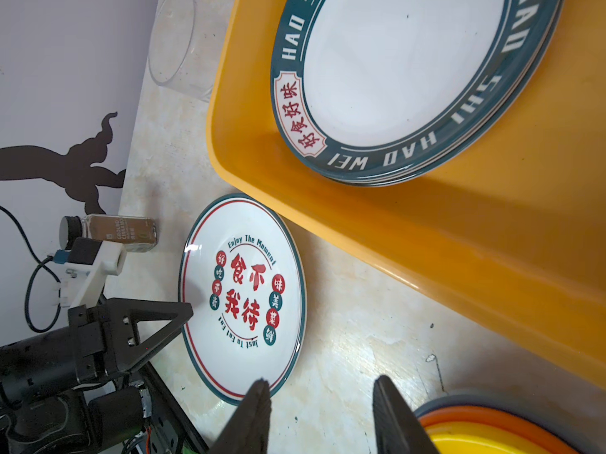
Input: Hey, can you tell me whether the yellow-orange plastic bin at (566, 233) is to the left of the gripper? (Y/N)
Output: N.
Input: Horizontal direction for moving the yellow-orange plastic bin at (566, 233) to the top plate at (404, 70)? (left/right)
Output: left
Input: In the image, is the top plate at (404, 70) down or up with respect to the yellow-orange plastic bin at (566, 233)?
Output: up
